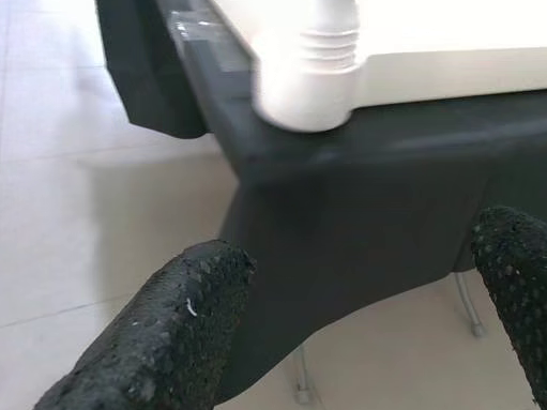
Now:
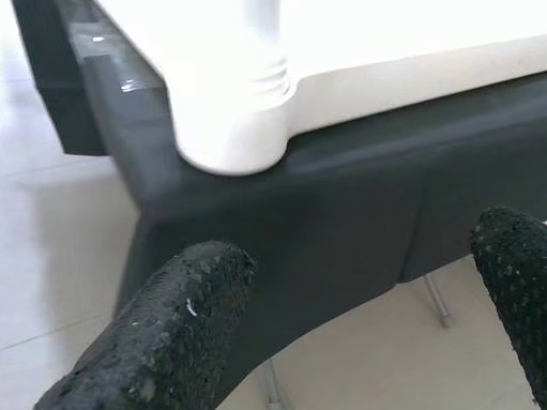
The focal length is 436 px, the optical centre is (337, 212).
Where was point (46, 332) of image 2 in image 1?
[96, 301]
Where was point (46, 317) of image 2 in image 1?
[96, 288]
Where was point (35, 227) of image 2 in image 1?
[91, 204]
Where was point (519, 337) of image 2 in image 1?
on the gripper
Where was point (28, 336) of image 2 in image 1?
[79, 304]
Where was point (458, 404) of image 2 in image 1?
out of view
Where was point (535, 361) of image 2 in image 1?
on the gripper
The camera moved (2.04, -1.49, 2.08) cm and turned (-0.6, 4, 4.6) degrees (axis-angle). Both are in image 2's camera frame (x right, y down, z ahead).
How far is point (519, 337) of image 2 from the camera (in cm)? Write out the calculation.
In image 1: it moves with the camera, so can't triangulate
Depth ≈ 8.1 cm
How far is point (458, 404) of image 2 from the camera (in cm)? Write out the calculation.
In image 1: out of view, so can't triangulate
Depth ≈ 86.3 cm
